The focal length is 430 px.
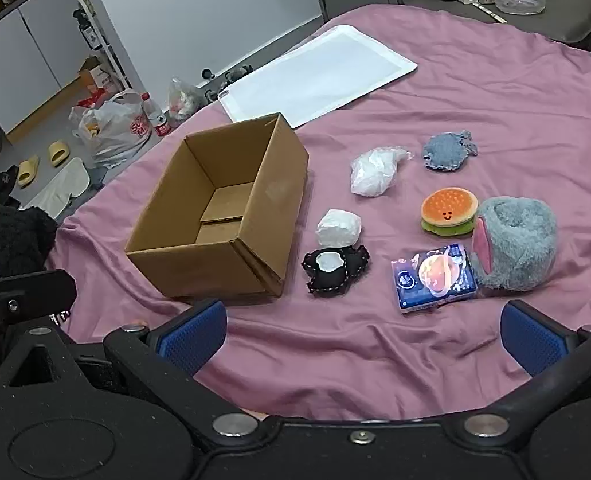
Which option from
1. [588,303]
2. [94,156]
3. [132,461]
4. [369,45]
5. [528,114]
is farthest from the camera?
[94,156]

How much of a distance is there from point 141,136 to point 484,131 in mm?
1487

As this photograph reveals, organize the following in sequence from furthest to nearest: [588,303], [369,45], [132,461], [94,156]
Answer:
[94,156], [369,45], [588,303], [132,461]

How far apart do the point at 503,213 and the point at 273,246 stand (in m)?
0.225

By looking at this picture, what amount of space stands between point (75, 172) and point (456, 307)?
1804mm

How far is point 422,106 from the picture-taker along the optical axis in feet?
1.896

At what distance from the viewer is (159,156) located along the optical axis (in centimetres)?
72.4

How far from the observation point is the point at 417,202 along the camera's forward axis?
465mm

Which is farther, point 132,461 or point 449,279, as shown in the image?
point 449,279

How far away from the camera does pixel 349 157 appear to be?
556 mm

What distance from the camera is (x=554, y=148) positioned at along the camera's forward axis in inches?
17.47

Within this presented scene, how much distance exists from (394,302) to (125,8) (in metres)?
1.517

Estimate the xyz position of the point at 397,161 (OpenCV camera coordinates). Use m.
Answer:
(0.124, -0.096, 0.505)

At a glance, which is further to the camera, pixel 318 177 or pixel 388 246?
pixel 318 177

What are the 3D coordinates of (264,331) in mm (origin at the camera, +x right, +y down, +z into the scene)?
(-32, 92, 421)

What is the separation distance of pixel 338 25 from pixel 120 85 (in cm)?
139.9

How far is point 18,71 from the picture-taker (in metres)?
2.124

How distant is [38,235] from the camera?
629 millimetres

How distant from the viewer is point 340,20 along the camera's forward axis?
0.853 meters

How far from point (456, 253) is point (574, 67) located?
402 mm

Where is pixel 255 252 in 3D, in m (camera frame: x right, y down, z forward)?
(-0.038, 0.012, 0.402)

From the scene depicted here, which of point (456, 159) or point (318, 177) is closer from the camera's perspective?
point (456, 159)

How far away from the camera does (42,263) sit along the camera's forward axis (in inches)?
23.22
